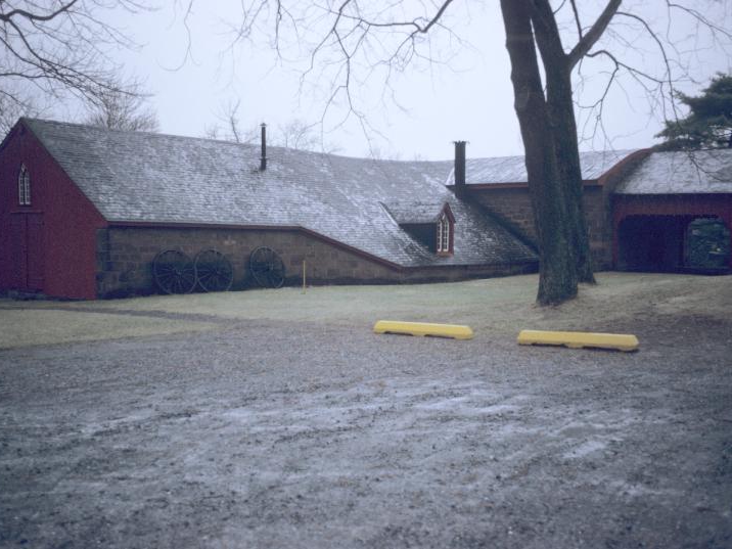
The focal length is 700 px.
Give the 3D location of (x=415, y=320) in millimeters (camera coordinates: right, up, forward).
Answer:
(1038, -962, 14634)

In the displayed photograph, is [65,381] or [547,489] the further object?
[65,381]

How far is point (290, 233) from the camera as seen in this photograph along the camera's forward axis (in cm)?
2686

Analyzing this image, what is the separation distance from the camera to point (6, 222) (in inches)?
977

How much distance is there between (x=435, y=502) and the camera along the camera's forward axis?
4.28 m

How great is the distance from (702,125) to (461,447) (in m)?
36.0

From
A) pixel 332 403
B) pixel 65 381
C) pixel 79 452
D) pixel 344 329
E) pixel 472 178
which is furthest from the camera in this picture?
pixel 472 178

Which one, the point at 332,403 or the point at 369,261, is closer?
the point at 332,403

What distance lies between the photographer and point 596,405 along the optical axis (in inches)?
265

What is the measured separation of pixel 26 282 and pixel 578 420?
73.8ft

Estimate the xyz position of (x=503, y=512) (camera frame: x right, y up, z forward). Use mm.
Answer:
(806, -1395, 4089)

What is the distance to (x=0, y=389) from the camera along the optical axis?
787 centimetres

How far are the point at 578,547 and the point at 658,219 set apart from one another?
3215 cm

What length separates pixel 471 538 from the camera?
3.76m

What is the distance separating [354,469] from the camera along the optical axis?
16.1 ft

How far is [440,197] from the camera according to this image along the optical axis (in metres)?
34.1

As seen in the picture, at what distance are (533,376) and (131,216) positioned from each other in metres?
17.3

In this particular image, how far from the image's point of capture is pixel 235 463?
5071 mm

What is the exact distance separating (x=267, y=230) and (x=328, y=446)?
69.3 ft

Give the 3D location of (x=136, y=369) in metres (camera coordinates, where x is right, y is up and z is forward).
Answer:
(-2.96, -1.23, 9.08)

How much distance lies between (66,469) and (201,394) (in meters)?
2.57

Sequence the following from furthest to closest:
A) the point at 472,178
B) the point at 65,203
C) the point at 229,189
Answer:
1. the point at 472,178
2. the point at 229,189
3. the point at 65,203

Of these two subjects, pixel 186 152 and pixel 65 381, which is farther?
pixel 186 152
